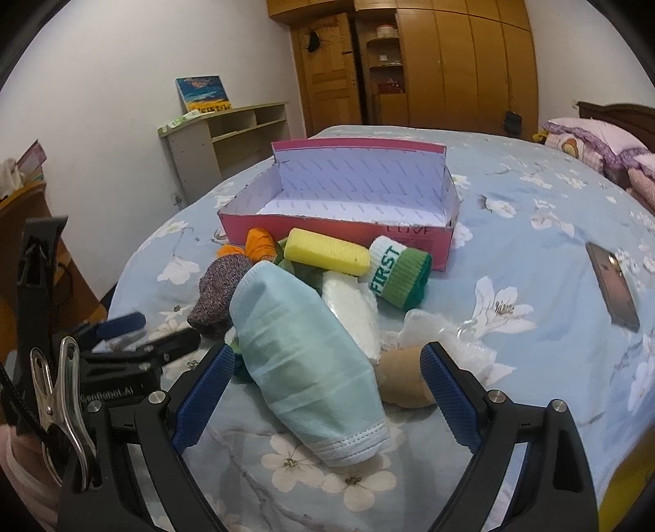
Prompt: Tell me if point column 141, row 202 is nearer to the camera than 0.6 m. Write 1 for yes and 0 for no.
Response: 0

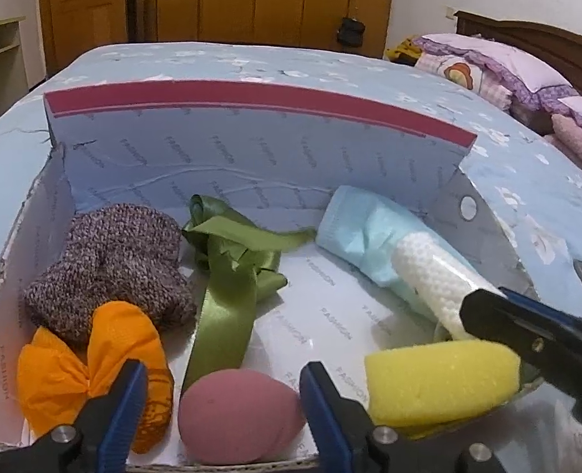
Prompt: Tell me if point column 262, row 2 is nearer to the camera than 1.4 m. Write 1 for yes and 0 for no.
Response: 0

